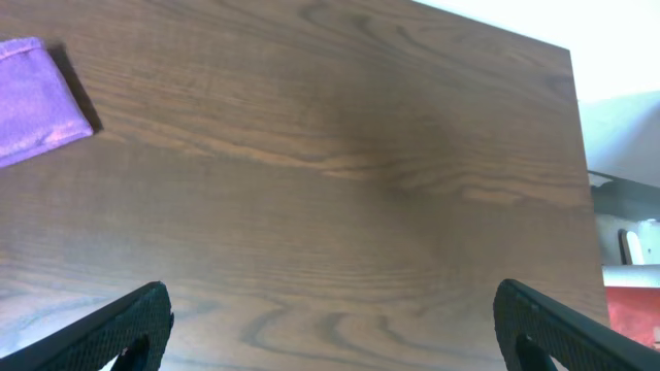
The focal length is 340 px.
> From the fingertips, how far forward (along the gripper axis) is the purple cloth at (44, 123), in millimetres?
281 mm.
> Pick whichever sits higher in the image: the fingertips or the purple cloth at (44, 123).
The purple cloth at (44, 123).
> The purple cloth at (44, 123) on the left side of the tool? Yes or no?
Yes.
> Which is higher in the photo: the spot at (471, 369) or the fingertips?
The fingertips.
